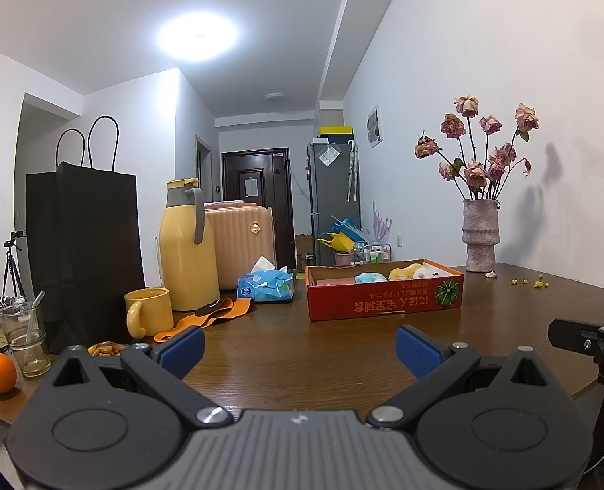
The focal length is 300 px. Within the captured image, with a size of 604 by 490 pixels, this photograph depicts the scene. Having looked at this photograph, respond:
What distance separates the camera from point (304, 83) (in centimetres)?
362.4

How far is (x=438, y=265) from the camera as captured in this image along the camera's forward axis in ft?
2.286

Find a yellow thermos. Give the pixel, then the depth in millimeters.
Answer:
[186,248], 653 millimeters

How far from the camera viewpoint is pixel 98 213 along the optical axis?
460 millimetres

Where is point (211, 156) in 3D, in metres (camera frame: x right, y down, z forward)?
(-1.433, -1.415, 4.463)

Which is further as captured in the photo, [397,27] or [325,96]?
[325,96]

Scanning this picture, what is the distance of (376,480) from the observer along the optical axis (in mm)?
38

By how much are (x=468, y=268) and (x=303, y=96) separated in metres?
3.929

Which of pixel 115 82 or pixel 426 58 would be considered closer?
pixel 426 58

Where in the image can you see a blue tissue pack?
[267,288]

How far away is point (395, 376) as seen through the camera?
0.344 metres

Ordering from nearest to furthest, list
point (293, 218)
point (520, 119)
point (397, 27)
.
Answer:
1. point (520, 119)
2. point (397, 27)
3. point (293, 218)

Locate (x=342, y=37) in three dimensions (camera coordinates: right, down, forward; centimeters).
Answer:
(37.4, -193.2, 227.5)

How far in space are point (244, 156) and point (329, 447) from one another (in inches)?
210.93

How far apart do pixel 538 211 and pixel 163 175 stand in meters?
3.121

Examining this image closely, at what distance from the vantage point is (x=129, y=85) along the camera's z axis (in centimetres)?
272.7

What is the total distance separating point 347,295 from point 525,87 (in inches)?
38.65

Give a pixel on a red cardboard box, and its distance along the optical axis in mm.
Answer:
(387, 304), 568 mm

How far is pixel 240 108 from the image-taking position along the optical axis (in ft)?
14.416

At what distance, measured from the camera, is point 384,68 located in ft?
6.990
